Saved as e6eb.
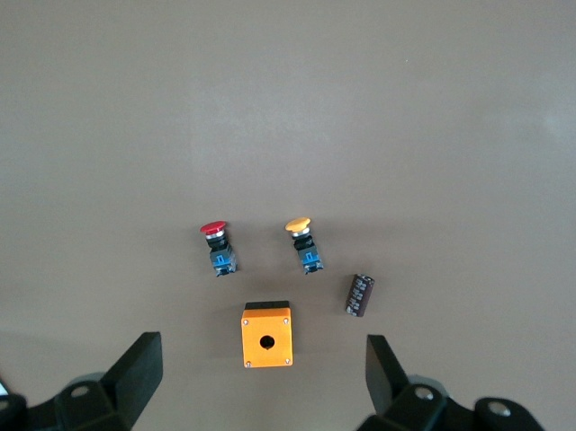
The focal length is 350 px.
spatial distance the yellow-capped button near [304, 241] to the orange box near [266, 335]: 14.9 cm
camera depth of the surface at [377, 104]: 52.7 cm
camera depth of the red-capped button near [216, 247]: 52.5 cm
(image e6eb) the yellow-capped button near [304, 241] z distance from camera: 52.4 cm
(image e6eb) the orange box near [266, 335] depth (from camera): 50.9 cm
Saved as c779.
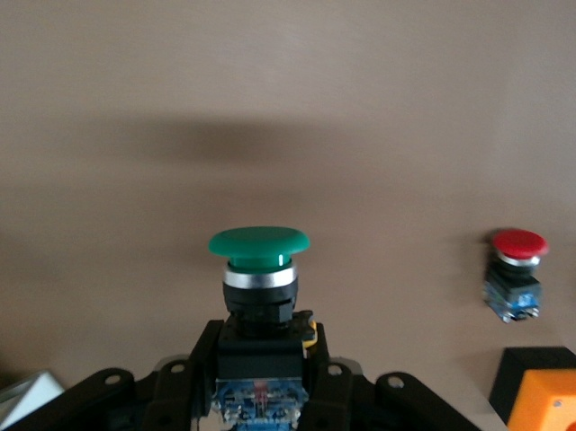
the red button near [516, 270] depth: 29.2 cm
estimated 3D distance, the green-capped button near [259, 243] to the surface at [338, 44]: 18.1 cm
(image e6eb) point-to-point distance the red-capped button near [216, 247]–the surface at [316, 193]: 17.5 cm
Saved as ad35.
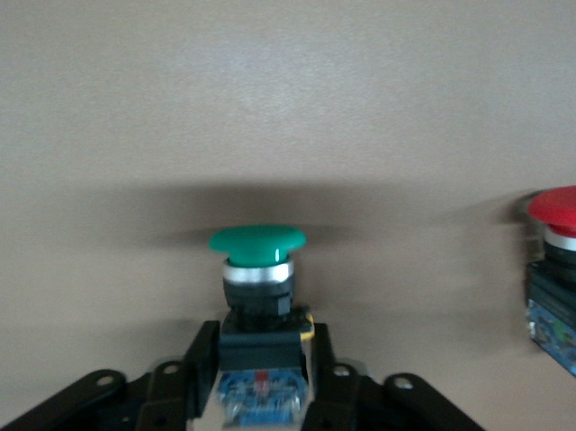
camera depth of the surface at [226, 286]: 14.5 cm
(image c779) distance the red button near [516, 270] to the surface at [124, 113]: 33.9 cm
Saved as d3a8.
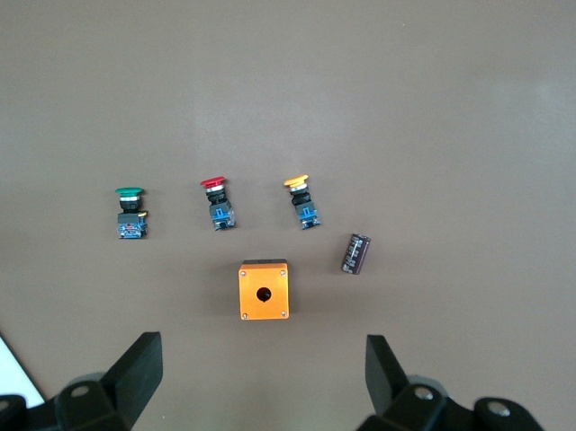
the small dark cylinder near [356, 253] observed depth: 55.3 cm
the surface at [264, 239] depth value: 57.2 cm
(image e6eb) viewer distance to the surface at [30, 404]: 58.0 cm
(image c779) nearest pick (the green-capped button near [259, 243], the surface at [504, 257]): the green-capped button near [259, 243]
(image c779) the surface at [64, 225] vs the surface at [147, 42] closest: the surface at [147, 42]
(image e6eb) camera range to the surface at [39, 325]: 56.1 cm
